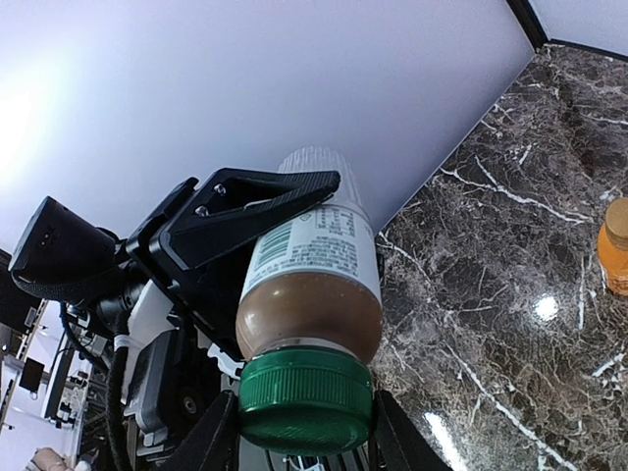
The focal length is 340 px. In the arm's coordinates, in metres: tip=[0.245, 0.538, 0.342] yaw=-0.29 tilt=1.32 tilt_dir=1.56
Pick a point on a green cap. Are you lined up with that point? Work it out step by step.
Green cap: pixel (306, 396)
Where the gripper would land if it went straight down: (306, 406)
Gap right in the image ≈ 0.015 m
Gap up in the image ≈ -0.003 m
Image right, in the arm's axes = (cos(yaw), sin(yaw)) = (cos(-0.29), sin(-0.29)) = (0.958, -0.286)
Image up, in the arm's axes = (-sin(yaw), cos(yaw)) = (0.286, 0.958)
Move = gap right * image right + gap up * image up = 0.015 * (0.958, -0.286) + (-0.003) * (0.286, 0.958) = (0.014, -0.007) m
Target = tip + move = (0.245, 0.538) + (0.014, -0.007) = (0.259, 0.531) m
Length of the move = sqrt(0.014^2 + (-0.007)^2) = 0.016 m
Lined up (within 0.02 m)? 0.016 < 0.02, so yes
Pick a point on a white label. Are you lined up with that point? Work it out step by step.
White label: pixel (328, 239)
Where the gripper would land if it went straight down: (306, 406)
Gap right in the image ≈ 0.017 m
Gap up in the image ≈ 0.055 m
Image right, in the arm's axes = (cos(yaw), sin(yaw)) = (cos(-0.29), sin(-0.29)) = (0.958, -0.286)
Image up, in the arm's axes = (-sin(yaw), cos(yaw)) = (0.286, 0.958)
Move = gap right * image right + gap up * image up = 0.017 * (0.958, -0.286) + 0.055 * (0.286, 0.958) = (0.032, 0.048) m
Target = tip + move = (0.245, 0.538) + (0.032, 0.048) = (0.277, 0.586) m
Length of the move = sqrt(0.032^2 + 0.048^2) = 0.058 m
Lined up (within 0.02 m)? 0.058 >= 0.02, so no
